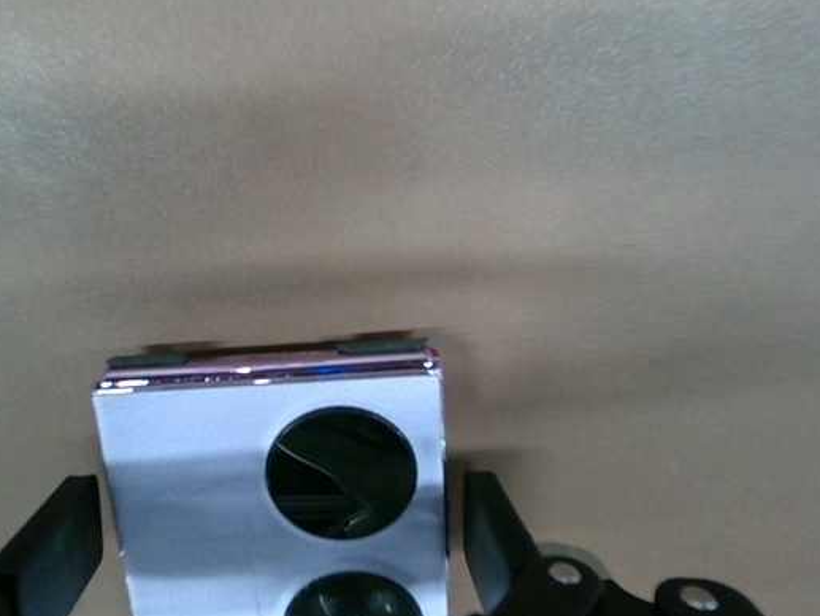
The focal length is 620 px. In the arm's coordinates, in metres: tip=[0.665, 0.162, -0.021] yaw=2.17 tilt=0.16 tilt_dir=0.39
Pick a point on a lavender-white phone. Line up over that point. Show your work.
Lavender-white phone: at (192, 485)
Where the gripper would land: (285, 485)
Error right in the picture ≈ -0.017 m
Error up in the picture ≈ 0.018 m
Picture right, in the arm's axes = (cos(yaw), sin(yaw)) = (cos(2.17), sin(2.17)) = (-0.564, 0.826)
Picture up, in the arm's axes = (-sin(yaw), cos(yaw)) = (-0.826, -0.564)
Move = error right × picture right + error up × picture up = -0.017 × (-0.564, 0.826) + 0.018 × (-0.826, -0.564) = (-0.005, -0.024) m
New position = tip + move = (0.665, 0.162) + (-0.005, -0.024) = (0.660, 0.138) m
Distance to move = √((-0.005)² + (-0.024)²) = 0.025 m
Lined up before moving (within 0.02 m)? 0.025 ≥ 0.02, so no
